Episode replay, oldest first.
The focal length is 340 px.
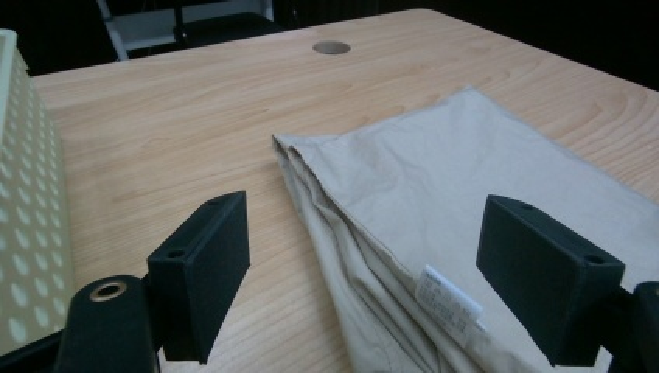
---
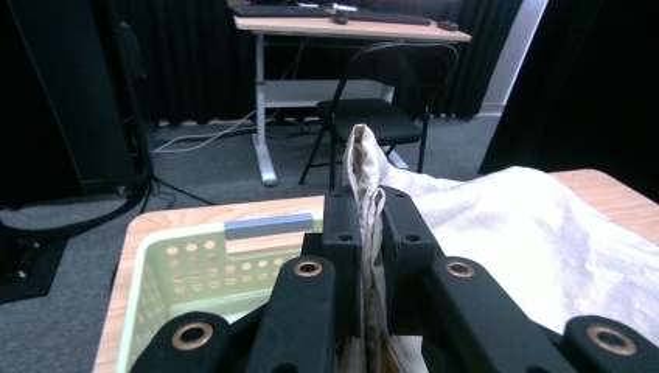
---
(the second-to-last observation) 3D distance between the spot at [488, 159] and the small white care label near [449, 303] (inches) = 5
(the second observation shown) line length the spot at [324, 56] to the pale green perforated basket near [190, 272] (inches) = 73
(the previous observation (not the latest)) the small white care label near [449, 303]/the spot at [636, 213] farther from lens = spot at [636, 213]
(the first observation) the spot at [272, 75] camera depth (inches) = 15
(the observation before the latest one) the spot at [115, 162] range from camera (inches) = 10
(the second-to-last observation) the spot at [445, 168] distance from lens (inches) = 9
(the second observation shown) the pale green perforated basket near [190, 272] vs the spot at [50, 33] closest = pale green perforated basket near [190, 272]
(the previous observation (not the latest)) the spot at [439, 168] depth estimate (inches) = 9
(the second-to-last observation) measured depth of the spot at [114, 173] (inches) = 10
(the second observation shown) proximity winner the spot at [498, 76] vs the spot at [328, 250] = spot at [328, 250]
